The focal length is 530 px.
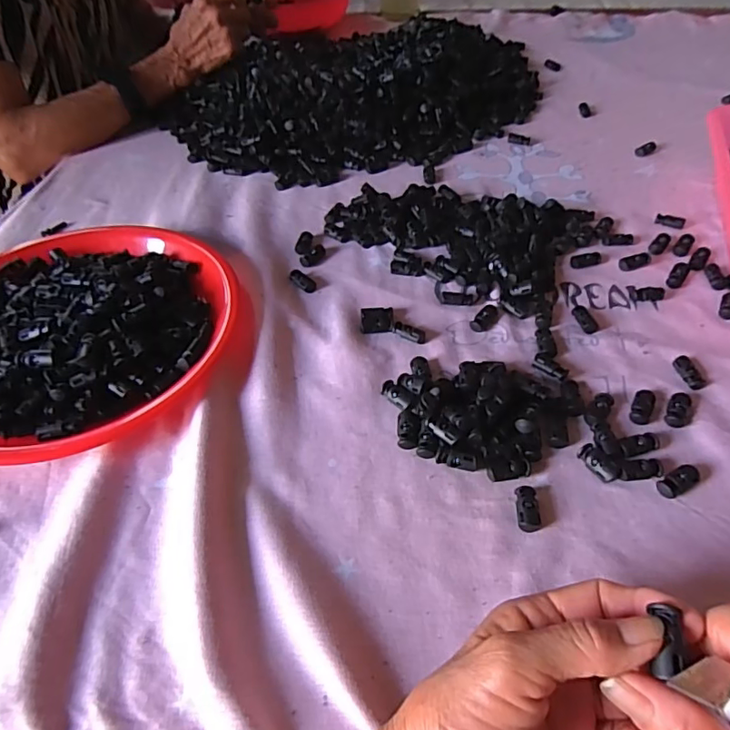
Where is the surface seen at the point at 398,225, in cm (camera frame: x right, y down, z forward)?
(3.2, -13.5, 51.3)

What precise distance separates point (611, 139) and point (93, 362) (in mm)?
635

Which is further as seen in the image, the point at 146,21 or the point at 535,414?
the point at 146,21

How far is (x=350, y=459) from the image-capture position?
14.18 inches

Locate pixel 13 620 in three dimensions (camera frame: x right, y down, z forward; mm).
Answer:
(-193, 140, 287)

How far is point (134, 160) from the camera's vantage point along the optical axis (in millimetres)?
631

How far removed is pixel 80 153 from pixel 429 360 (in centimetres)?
51.4

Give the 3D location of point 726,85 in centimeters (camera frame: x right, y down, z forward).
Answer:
(50.8, -39.2, 74.1)

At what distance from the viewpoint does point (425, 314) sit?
452mm

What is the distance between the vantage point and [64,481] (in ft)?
1.153

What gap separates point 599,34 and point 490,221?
607 mm

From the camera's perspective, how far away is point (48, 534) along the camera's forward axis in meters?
0.321

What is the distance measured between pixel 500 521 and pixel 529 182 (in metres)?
0.414

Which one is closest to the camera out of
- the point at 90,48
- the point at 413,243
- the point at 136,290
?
the point at 136,290

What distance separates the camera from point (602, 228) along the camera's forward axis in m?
0.523

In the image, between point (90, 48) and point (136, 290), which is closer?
point (136, 290)

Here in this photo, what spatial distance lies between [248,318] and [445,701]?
31.4cm

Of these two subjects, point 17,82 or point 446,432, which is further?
point 17,82

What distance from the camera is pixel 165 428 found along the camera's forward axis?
1.236 ft

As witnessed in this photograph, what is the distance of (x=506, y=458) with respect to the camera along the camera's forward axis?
34.8cm

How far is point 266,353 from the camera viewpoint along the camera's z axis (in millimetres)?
413

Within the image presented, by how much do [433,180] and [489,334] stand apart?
24.3cm

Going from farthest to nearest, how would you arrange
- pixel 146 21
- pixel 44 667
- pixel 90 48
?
pixel 146 21, pixel 90 48, pixel 44 667
